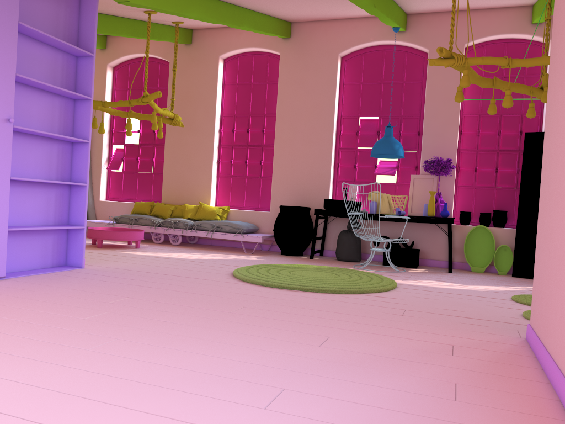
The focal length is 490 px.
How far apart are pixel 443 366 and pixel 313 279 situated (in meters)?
2.74

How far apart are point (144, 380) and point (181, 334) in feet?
2.62

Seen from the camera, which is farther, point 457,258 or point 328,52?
point 328,52

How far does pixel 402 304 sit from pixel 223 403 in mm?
2801

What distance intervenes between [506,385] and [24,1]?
5.19 metres

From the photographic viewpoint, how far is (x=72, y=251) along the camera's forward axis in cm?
544

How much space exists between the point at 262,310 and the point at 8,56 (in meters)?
3.16

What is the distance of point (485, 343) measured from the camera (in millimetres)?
3258

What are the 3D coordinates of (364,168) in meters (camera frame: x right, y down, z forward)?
(1.43, -0.86, 8.56)

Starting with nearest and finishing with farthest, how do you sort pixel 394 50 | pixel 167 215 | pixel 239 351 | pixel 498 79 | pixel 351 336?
1. pixel 239 351
2. pixel 351 336
3. pixel 498 79
4. pixel 394 50
5. pixel 167 215

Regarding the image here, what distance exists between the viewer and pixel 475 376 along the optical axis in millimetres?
2561

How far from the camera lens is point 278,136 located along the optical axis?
8.87m

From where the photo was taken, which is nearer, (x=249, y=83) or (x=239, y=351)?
(x=239, y=351)

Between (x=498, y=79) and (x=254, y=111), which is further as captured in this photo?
(x=254, y=111)

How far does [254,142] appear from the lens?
365 inches

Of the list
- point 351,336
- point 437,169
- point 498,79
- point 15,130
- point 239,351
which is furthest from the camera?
point 437,169

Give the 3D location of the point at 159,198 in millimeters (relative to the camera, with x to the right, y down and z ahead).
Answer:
(-2504, -391, 9980)

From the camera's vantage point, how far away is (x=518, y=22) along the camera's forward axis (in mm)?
7537

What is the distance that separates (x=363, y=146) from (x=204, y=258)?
3379 mm

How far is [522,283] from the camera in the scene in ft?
21.5

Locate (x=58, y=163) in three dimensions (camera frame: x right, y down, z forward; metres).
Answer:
(-2.41, -0.58, 5.27)

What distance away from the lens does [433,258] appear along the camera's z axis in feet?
26.1

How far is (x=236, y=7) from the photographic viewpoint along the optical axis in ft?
22.0
